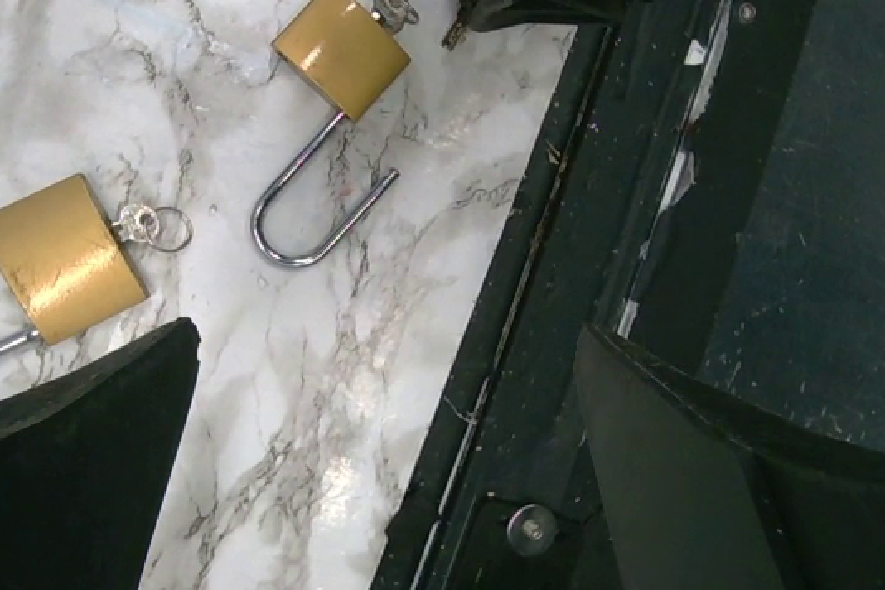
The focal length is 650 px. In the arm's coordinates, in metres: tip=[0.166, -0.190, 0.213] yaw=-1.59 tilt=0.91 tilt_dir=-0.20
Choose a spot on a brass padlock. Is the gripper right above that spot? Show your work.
Brass padlock: at (53, 244)
Going straight down, the gripper lands at: (315, 298)
Gap right in the picture ≈ -0.122 m
Gap up in the picture ≈ 0.028 m
Picture right, in the arm's axes = (cos(yaw), sin(yaw)) = (cos(-1.59), sin(-1.59)) = (-0.019, -1.000)
Picture up, in the arm's axes = (-sin(yaw), cos(yaw)) = (1.000, -0.019)
Move = gap right × picture right + gap up × picture up = -0.122 × (-0.019, -1.000) + 0.028 × (1.000, -0.019) = (0.030, 0.121) m
Target = tip + move = (0.166, -0.190) + (0.030, 0.121) = (0.196, -0.069) m
Distance to move = √(0.030² + 0.121²) = 0.125 m
Lined up (within 0.02 m)? 0.125 ≥ 0.02, so no
